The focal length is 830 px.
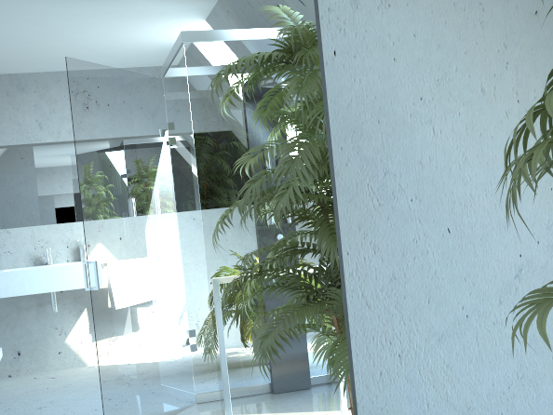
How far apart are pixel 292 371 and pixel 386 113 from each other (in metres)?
0.68

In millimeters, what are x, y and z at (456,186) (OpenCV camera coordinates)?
(459, -53, 2095)

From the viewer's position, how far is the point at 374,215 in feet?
6.69

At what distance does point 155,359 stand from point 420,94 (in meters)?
0.92

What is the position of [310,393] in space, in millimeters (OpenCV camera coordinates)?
(83, 455, 2008)

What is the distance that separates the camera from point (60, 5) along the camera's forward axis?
189 centimetres

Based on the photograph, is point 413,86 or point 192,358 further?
point 413,86

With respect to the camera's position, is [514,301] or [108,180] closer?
[108,180]

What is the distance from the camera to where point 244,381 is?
1969 mm

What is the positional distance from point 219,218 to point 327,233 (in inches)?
10.6

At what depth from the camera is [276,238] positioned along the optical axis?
1997mm

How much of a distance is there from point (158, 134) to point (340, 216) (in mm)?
478

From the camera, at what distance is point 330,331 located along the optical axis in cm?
202

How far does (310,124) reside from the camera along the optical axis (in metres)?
2.02

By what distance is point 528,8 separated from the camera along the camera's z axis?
7.07ft

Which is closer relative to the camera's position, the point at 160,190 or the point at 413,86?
the point at 160,190

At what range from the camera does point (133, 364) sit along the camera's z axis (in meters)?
1.91

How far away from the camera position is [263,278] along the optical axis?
6.52 feet

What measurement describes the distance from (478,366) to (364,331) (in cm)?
33

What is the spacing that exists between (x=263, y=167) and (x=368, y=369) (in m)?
0.56

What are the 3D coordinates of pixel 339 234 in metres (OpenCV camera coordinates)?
(0.15, 0.07, 2.03)
